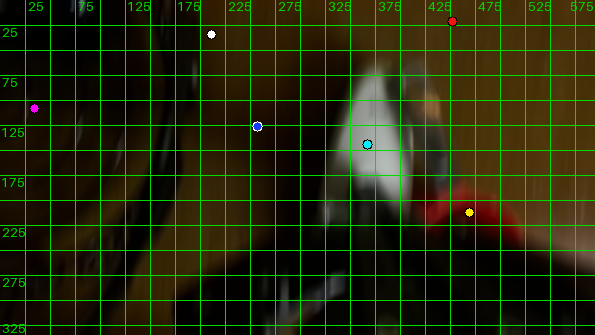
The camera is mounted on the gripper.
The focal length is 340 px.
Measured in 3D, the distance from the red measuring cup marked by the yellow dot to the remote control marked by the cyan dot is 6.3 cm.
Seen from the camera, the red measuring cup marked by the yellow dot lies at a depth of 17.6 cm.
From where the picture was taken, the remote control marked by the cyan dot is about 17.8 cm away.
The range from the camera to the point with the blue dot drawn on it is 20.0 cm.
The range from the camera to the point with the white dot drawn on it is 19.6 cm.
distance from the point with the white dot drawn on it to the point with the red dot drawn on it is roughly 13.8 cm
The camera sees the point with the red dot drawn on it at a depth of 19.3 cm.
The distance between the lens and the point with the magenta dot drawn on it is 19.6 cm.
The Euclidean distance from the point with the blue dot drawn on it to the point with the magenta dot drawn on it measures 12.8 cm.
